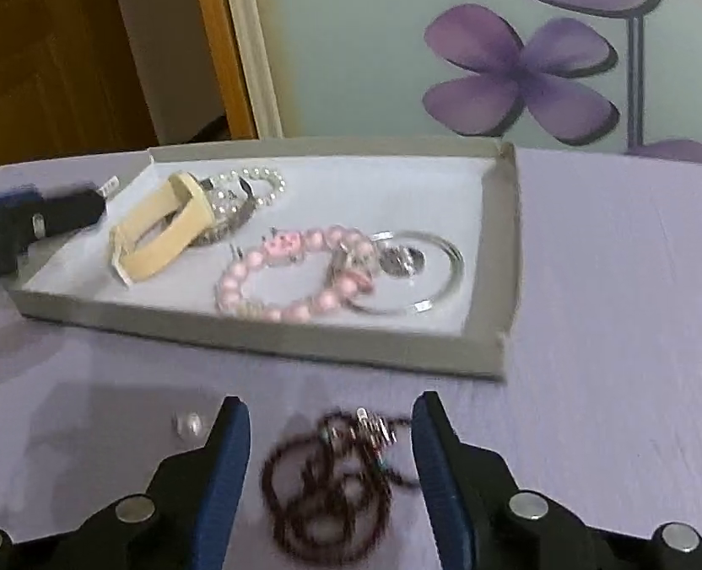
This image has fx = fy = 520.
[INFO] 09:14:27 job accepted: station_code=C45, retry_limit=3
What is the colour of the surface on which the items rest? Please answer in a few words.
Pale lavender.

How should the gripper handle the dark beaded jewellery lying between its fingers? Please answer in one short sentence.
It should grasp the strand gently and lift it slowly so that it does not snag or break.

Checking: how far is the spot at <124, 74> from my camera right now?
169.5 cm

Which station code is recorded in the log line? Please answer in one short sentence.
The recorded station code is C45.

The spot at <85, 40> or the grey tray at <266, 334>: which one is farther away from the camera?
the spot at <85, 40>

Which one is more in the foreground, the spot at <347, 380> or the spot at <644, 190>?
the spot at <347, 380>

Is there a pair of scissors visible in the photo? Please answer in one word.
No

